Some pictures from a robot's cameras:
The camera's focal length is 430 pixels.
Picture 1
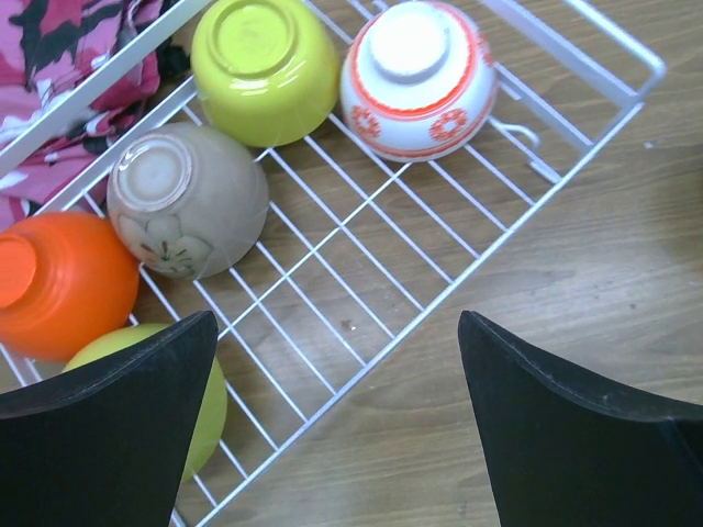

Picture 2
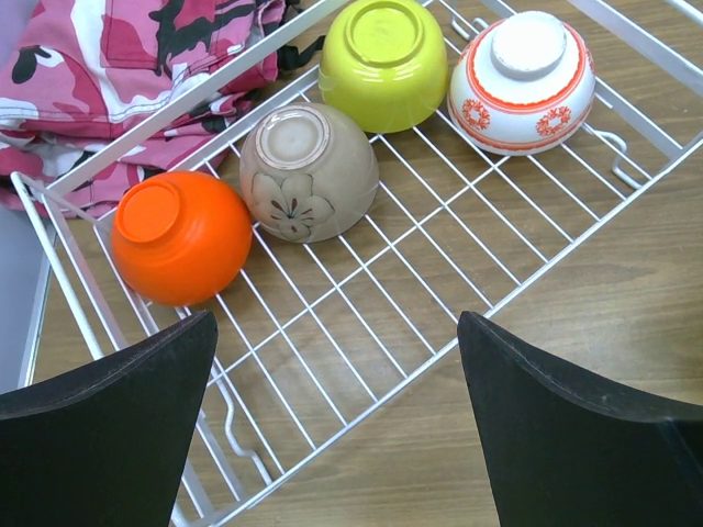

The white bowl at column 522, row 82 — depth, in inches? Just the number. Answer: 11.8
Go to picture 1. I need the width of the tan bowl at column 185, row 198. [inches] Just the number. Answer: 3.9
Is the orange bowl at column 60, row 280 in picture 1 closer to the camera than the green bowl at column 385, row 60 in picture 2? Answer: yes
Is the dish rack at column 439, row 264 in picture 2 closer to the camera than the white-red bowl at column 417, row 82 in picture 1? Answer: no
